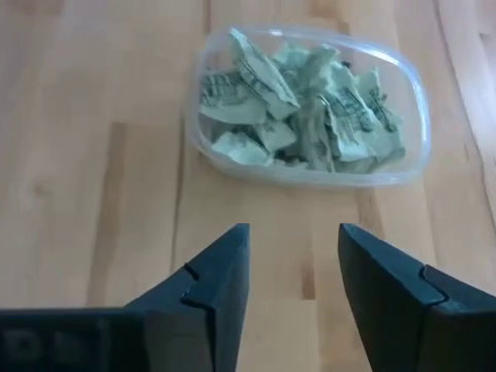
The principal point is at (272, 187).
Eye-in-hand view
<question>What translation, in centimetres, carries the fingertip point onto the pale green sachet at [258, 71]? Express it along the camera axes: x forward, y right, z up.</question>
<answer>(8.1, -1.7, 8.2)</answer>
